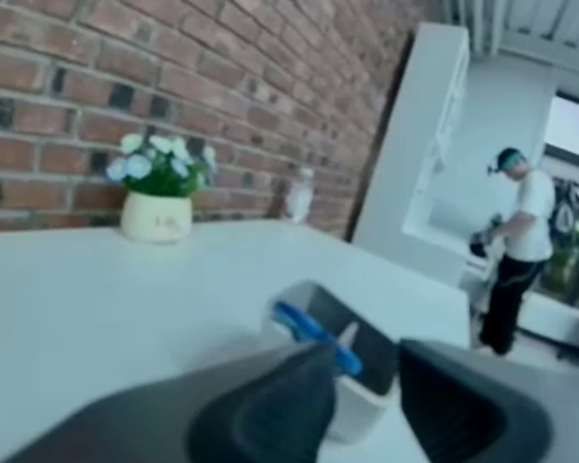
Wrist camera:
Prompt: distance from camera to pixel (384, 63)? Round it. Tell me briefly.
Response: Depth: 100 cm.

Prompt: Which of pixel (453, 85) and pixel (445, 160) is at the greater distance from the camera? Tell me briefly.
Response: Farther: pixel (445, 160)

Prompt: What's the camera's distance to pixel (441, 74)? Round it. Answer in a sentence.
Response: Its depth is about 98 cm.

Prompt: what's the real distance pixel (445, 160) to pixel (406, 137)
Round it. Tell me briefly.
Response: About 79 cm apart.

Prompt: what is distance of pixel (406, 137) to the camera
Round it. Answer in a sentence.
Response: I'd say 112 cm.

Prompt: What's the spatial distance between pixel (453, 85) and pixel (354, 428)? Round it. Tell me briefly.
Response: About 147 cm, straight-line.

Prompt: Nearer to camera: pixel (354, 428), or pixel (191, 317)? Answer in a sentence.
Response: Pixel (354, 428) is in front.

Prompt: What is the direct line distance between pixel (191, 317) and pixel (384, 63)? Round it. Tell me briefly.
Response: Somewhere around 127 cm.

